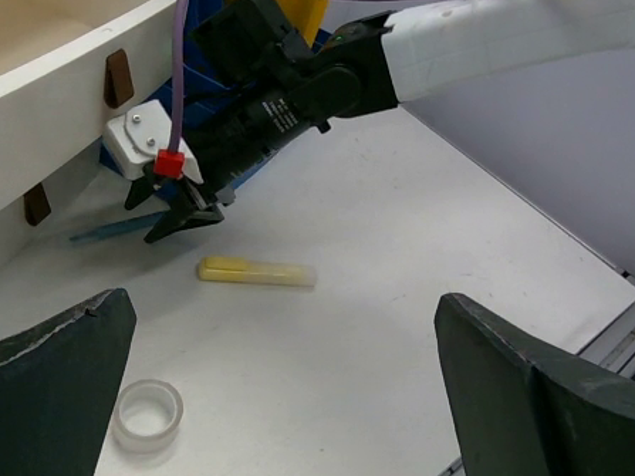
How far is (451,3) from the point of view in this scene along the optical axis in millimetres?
388

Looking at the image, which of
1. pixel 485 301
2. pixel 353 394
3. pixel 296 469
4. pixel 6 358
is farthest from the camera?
pixel 485 301

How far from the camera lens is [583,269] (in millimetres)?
748

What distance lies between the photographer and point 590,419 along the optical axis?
0.070 m

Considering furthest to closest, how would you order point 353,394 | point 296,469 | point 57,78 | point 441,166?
point 441,166 > point 353,394 > point 296,469 > point 57,78

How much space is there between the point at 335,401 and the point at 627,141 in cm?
58.4

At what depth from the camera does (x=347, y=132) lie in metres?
0.823

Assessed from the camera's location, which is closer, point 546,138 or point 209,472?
point 209,472

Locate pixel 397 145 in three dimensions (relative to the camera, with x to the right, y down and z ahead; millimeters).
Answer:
(119, -138, 842)

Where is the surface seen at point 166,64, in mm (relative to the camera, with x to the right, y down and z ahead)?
(-124, -143, 455)

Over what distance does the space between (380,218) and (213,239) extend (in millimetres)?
218

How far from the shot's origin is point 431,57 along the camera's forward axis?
393 millimetres

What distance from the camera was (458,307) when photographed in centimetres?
13.0

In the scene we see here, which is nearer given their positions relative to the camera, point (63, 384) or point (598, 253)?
point (63, 384)

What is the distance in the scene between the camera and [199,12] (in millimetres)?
637

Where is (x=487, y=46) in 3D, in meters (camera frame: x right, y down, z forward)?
(0.116, -0.131, 0.382)

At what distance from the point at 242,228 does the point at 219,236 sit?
3.1 cm

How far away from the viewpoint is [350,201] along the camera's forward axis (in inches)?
27.57

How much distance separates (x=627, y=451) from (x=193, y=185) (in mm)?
418

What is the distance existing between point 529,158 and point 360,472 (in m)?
0.625

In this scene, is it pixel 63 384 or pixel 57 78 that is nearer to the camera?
pixel 63 384

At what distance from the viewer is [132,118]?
0.392 m
